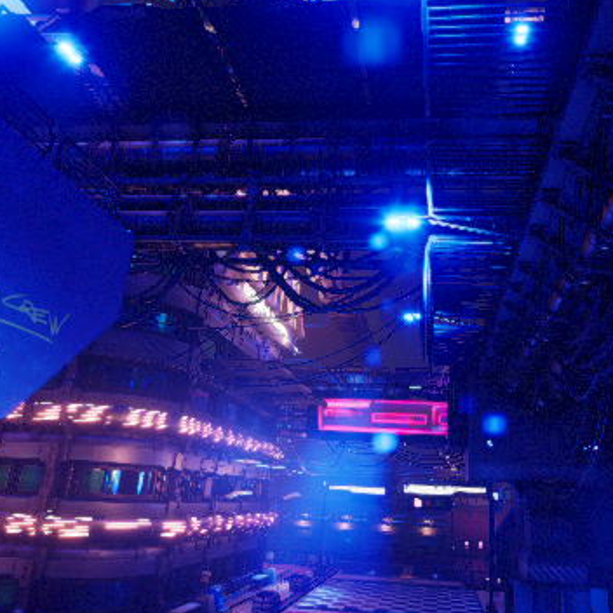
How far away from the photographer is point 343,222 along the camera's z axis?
18.6m

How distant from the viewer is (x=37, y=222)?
14195mm

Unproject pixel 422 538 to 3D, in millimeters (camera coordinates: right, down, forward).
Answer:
(14132, 27955, 64572)

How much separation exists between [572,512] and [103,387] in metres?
22.7

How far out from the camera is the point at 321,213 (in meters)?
18.7

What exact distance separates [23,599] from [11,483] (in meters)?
4.97

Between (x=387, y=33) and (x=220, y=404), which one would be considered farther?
(x=220, y=404)

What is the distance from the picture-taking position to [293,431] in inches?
1947

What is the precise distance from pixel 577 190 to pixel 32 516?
2449cm

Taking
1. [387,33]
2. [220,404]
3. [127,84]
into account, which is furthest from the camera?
[220,404]

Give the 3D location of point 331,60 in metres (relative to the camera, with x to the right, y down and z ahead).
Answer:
(0.91, -7.66, 17.73)

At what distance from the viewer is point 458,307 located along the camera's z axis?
18.4 meters

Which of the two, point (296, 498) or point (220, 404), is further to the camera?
point (296, 498)

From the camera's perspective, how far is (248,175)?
66.2ft

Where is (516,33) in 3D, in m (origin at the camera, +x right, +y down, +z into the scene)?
(2.98, -3.83, 7.65)

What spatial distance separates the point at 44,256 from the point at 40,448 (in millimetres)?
14840

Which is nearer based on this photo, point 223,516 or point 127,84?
point 127,84

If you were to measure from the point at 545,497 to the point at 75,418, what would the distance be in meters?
21.6

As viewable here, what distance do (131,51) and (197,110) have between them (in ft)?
9.02

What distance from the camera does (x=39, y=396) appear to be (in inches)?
1063

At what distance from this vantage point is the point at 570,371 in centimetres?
1733

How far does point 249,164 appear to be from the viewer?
20.1 meters

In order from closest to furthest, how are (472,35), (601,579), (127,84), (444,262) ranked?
(472,35), (444,262), (127,84), (601,579)
